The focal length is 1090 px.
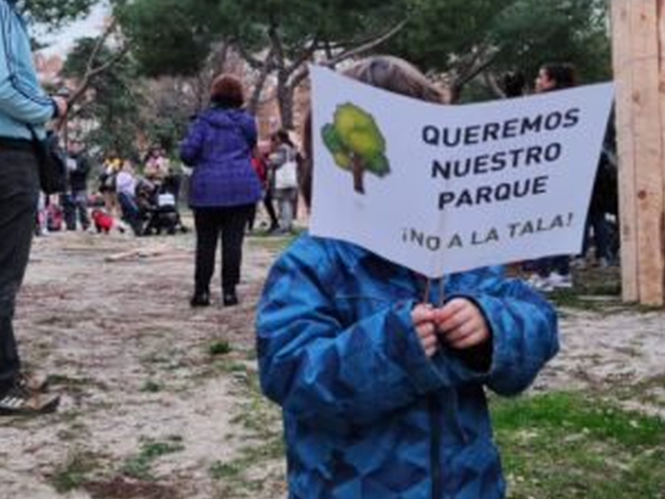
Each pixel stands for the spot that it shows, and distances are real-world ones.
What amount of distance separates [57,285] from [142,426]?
574 centimetres

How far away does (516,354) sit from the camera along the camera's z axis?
176 centimetres

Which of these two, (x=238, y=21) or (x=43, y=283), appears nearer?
(x=43, y=283)

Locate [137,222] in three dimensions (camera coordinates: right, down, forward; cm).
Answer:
(-353, -49, 1947)

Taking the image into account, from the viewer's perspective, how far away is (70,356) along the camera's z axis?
20.7 feet

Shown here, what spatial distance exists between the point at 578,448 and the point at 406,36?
24.5 m

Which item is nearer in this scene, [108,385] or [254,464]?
[254,464]

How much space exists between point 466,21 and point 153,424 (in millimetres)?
23566

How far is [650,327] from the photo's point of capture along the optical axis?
6.93 m

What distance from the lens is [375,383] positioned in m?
1.71

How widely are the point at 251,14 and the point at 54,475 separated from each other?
2394cm

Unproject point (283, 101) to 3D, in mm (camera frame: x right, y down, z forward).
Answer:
(-1292, -3859, 28211)

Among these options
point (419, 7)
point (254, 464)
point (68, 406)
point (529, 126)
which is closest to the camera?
point (529, 126)

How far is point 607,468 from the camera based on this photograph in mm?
4086

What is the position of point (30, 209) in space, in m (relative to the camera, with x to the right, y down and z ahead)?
(-1.32, -0.18, 4.67)

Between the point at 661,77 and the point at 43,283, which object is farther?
the point at 43,283

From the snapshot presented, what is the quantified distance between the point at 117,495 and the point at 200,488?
0.29 m

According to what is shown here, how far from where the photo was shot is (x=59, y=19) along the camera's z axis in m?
23.8

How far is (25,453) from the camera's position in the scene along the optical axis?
4269 millimetres

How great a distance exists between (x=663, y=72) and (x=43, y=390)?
4.64 metres

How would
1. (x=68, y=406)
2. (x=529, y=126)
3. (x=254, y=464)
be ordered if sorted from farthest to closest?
(x=68, y=406) → (x=254, y=464) → (x=529, y=126)

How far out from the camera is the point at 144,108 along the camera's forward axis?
41.4 m

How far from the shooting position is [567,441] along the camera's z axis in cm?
442
